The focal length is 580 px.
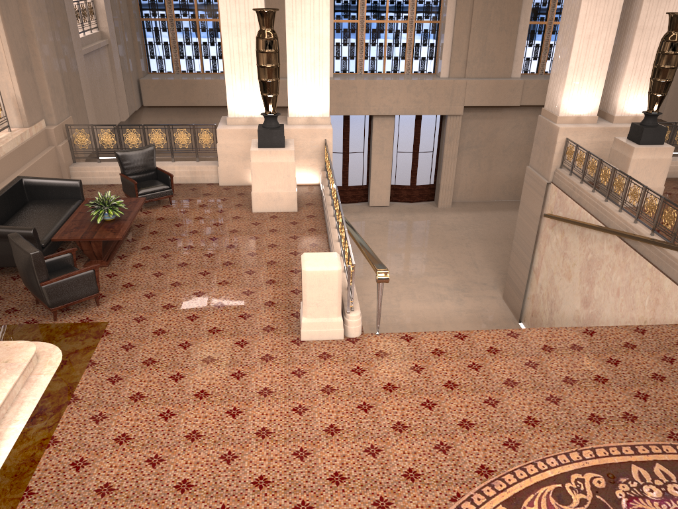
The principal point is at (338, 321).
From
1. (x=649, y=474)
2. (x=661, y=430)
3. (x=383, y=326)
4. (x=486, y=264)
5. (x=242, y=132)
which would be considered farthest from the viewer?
(x=486, y=264)

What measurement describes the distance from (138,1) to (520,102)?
417 inches

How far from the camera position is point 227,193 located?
9863mm

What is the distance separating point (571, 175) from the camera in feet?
33.1

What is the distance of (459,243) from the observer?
15595mm

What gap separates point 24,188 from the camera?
8254mm

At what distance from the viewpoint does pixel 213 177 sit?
10.3 metres

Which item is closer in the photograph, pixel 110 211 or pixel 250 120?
pixel 110 211

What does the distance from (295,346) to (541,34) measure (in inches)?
580

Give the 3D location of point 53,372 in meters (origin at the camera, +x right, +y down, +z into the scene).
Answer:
(-2.67, 0.48, 5.47)

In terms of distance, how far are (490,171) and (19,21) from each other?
43.4 ft

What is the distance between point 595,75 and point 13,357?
32.3 feet

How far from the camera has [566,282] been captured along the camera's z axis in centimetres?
1010

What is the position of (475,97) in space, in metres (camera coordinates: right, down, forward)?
(3.80, -6.21, 16.19)

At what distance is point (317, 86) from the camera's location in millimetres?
9742

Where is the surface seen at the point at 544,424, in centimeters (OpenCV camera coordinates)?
(174, 87, 495)

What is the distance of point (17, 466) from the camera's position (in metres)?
4.45

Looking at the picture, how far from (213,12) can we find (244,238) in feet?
33.9

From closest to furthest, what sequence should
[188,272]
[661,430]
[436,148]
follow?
[661,430] → [188,272] → [436,148]

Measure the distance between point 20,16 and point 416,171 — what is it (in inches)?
446

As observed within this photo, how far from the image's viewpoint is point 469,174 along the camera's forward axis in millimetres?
18005

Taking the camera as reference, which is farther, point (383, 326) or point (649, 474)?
point (383, 326)

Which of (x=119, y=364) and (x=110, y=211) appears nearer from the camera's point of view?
(x=119, y=364)
